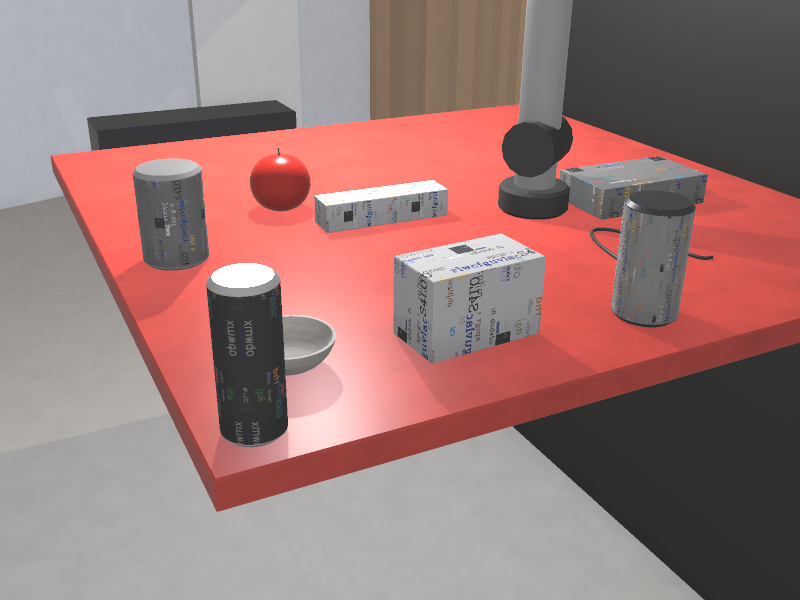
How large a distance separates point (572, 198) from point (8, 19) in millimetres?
2794

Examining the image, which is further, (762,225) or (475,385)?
(762,225)

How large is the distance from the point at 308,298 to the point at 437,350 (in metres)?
0.19

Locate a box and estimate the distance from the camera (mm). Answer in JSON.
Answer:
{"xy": [467, 296], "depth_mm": 774}

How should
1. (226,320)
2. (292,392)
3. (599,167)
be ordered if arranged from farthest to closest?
(599,167) → (292,392) → (226,320)

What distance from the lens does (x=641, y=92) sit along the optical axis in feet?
4.80

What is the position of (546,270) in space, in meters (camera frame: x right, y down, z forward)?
(0.166, -0.033, 0.980)

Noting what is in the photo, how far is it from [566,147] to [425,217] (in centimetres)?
20.6

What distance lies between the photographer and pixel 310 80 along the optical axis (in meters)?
4.28

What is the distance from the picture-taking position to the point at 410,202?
1112mm

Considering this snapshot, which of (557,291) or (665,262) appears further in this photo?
(557,291)

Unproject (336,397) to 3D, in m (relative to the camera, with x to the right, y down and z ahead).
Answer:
(-0.054, 0.082, 0.730)

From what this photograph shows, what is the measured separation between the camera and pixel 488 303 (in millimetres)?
790

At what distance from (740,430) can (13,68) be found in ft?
9.73

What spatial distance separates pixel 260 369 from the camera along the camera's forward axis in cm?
63.3

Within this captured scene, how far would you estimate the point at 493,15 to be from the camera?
3.84 metres

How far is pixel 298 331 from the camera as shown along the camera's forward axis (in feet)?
2.64

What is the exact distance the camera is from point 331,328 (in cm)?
78.2
